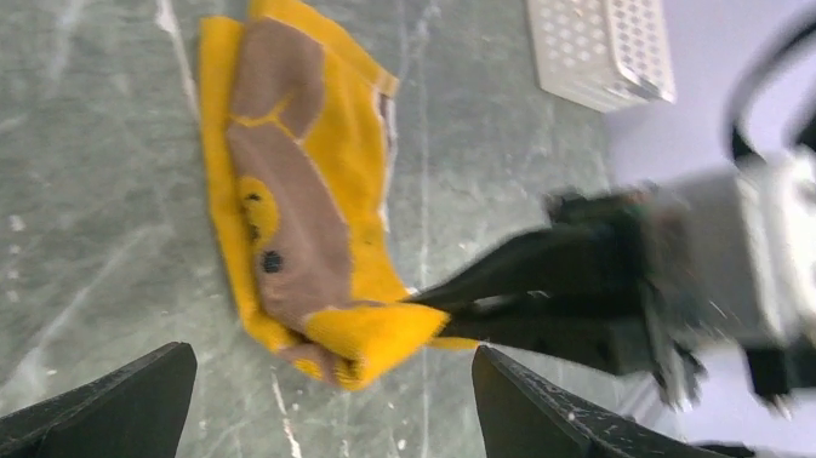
the yellow towel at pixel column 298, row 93 separation from fingertips = 7.6 inches
